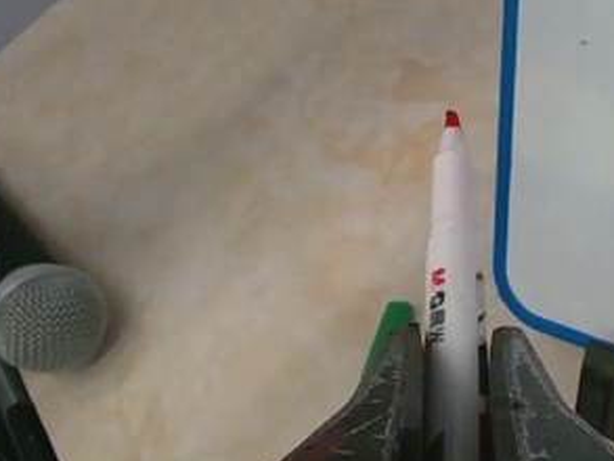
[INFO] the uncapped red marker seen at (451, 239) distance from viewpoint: 6.0 inches
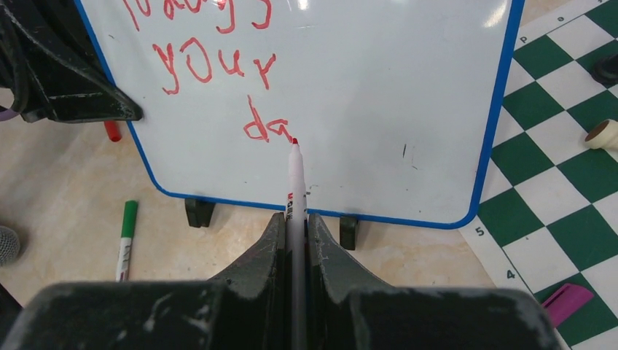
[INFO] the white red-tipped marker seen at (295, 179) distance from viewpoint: 6.3 inches
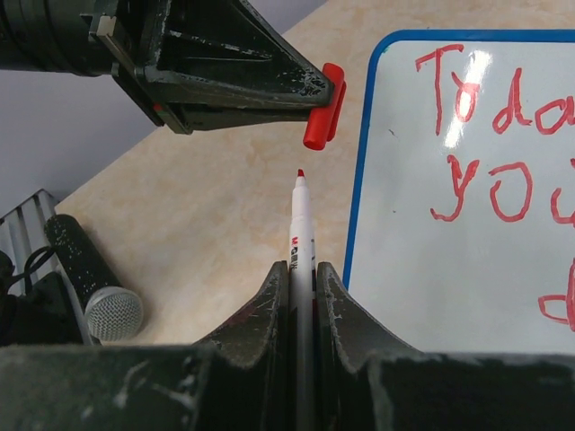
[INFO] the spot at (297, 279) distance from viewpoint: 4.7 inches
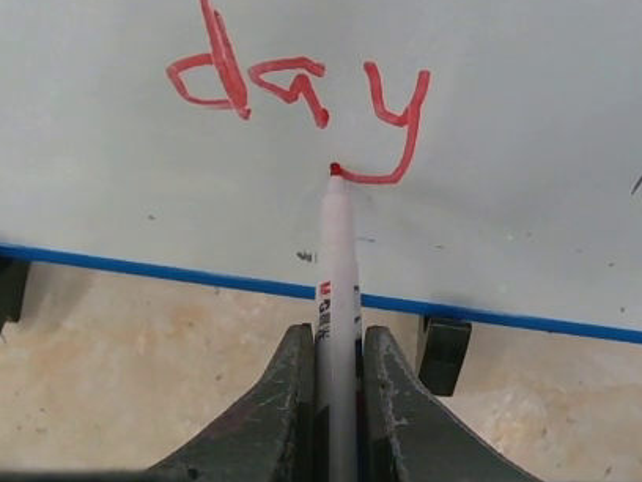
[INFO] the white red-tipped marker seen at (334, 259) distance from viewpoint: 6.1 inches
